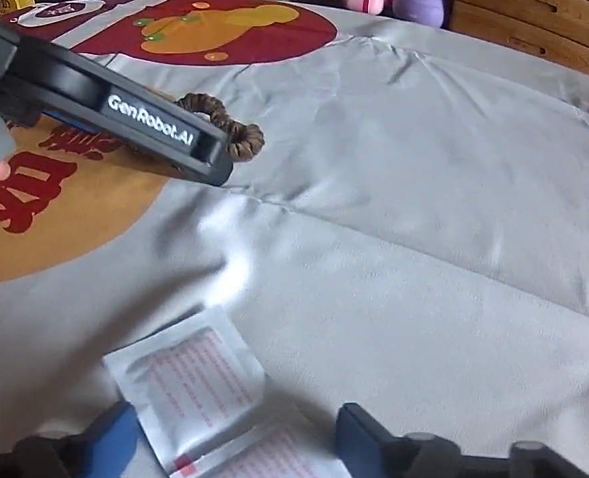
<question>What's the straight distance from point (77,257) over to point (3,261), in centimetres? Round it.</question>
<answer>Going straight from point (77,257) to point (3,261) covers 4 centimetres.</answer>
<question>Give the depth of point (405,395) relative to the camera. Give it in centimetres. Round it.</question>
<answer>The distance between the lens and point (405,395) is 17 centimetres.</answer>
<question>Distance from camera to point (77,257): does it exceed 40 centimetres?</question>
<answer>No.</answer>
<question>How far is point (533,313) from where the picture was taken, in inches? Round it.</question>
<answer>The depth of point (533,313) is 8 inches.</answer>
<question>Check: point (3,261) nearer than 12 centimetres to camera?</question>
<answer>No.</answer>
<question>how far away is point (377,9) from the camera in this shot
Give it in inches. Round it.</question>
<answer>Relative to the camera, point (377,9) sits at a depth of 59 inches.</answer>
